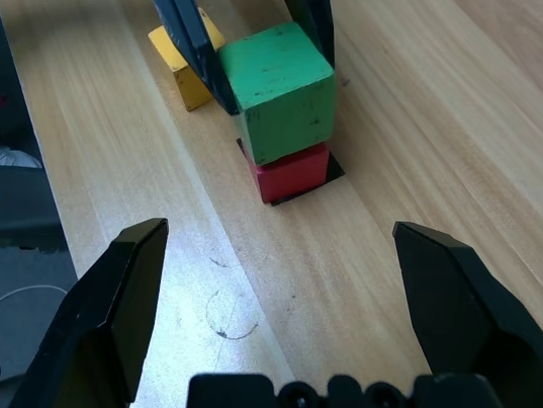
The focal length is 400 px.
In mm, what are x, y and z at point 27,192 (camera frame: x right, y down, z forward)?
(-282, -13, 443)

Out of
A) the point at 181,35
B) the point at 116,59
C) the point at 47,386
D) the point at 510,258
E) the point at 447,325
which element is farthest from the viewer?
the point at 116,59

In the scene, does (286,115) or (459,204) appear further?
(459,204)

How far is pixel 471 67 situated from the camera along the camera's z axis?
10.93 inches

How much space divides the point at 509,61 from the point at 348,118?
4.52 inches

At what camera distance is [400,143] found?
25.9 centimetres

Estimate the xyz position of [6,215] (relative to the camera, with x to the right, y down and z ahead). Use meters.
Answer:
(-0.294, 0.012, 0.421)

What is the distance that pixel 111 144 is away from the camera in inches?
10.74

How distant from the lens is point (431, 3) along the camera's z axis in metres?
0.302

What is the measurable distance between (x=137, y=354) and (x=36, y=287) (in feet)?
3.598

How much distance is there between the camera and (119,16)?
0.321 metres

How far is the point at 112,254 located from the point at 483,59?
0.281 m

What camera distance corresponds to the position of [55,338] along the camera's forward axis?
0.072 m

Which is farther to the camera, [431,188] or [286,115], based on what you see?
[431,188]

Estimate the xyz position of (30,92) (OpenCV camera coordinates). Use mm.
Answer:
(-185, -86, 295)

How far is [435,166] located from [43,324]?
3.379 feet

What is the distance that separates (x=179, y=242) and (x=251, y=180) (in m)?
0.060

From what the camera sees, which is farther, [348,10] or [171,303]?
[348,10]

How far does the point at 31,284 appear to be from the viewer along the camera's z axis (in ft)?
3.307

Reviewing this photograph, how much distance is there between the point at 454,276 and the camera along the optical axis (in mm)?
97

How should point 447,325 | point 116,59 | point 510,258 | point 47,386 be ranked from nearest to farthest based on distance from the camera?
point 47,386 → point 447,325 → point 510,258 → point 116,59

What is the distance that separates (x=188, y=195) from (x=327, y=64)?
0.123 meters

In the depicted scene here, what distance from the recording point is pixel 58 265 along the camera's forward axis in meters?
1.022
